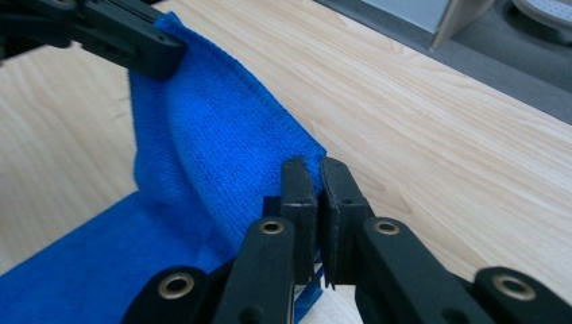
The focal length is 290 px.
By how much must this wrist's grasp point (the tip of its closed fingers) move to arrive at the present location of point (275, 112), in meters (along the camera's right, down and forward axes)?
(-0.012, -0.025, 0.000)

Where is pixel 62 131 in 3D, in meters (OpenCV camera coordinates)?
(-0.204, -0.027, 0.266)

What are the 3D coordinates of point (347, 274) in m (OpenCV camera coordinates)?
(0.016, 0.029, 0.076)

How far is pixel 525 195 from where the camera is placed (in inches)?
9.09

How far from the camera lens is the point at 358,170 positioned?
0.798 ft

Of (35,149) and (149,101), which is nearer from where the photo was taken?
(149,101)

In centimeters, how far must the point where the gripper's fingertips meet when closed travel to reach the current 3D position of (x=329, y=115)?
17.8

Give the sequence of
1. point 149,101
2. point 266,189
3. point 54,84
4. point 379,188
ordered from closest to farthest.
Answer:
1. point 266,189
2. point 149,101
3. point 379,188
4. point 54,84

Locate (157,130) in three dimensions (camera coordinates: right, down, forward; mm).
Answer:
(-63, -15, 143)

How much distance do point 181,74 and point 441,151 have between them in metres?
0.224

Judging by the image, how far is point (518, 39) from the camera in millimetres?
1371

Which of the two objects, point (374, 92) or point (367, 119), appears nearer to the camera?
point (367, 119)

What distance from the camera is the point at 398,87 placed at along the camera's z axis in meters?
0.305

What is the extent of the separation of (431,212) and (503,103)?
0.162 m

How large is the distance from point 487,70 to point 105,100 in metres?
1.449

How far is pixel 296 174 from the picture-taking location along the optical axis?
89 mm

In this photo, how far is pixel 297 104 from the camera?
288 mm

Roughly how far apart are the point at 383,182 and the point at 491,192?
85 mm

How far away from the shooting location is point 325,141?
0.261 metres

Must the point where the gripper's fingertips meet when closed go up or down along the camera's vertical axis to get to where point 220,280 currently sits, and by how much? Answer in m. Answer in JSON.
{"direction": "down", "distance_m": 0.018}

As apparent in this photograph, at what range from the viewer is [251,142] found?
0.107 meters

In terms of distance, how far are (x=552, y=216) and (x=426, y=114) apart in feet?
0.412

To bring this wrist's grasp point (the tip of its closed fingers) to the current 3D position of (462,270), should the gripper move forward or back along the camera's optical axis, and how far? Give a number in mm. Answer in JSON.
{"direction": "forward", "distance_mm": 84}

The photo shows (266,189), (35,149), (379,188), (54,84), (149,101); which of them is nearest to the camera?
(266,189)

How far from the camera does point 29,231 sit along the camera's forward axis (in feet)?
0.690

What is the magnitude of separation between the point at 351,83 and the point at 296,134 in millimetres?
226

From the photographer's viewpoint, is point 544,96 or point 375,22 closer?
point 544,96
